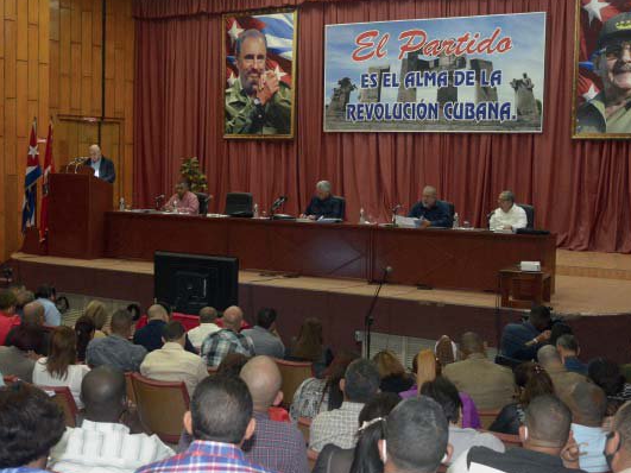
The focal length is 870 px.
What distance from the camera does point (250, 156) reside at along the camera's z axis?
1467 cm

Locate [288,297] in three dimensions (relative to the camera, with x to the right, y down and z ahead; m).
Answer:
(-0.28, 0.63, 8.88)

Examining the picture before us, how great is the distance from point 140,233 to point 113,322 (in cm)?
496

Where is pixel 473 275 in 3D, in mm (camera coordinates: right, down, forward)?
(1589, 388, 8710)

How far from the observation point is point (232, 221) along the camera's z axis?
9966mm

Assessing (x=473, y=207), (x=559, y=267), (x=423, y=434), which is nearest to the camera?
(x=423, y=434)

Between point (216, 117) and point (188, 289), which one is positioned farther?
point (216, 117)

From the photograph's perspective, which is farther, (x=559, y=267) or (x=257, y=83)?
(x=257, y=83)

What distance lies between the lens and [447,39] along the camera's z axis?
12.6 m

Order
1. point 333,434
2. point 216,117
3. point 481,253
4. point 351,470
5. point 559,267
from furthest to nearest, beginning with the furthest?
point 216,117 → point 559,267 → point 481,253 → point 333,434 → point 351,470

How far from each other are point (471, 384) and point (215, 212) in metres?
10.6

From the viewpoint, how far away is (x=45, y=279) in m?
10.5

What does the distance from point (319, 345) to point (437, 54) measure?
24.0ft

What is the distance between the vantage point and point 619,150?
38.0ft

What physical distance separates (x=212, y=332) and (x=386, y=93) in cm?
757

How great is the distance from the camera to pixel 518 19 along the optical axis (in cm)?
1210

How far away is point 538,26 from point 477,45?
90cm

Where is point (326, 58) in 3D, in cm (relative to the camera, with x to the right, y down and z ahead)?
(17, -280, 1368)

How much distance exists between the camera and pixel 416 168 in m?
13.1

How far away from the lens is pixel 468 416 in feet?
14.3

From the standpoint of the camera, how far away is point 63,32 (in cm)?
1419

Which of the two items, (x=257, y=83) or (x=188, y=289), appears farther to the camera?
(x=257, y=83)

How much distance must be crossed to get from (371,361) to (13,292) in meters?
3.63
